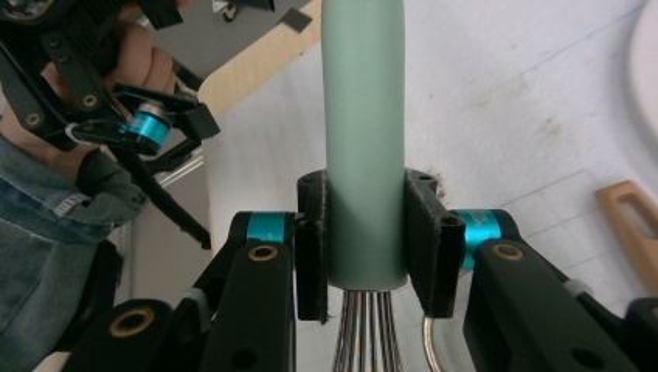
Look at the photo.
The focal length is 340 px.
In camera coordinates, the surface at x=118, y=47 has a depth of 0.189 m.
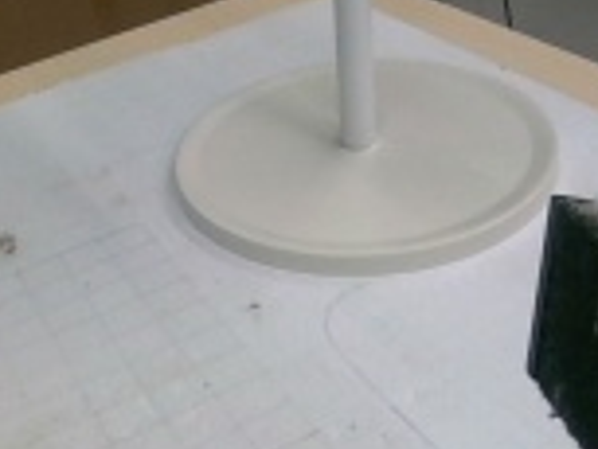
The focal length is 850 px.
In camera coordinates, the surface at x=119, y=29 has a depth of 2.065 m.
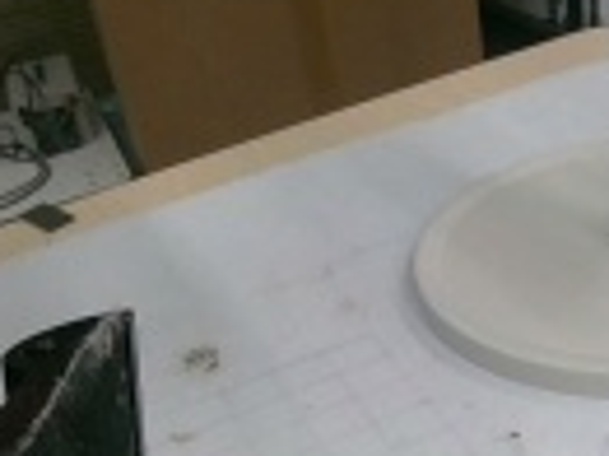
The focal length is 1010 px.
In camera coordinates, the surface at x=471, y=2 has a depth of 2.138 m.
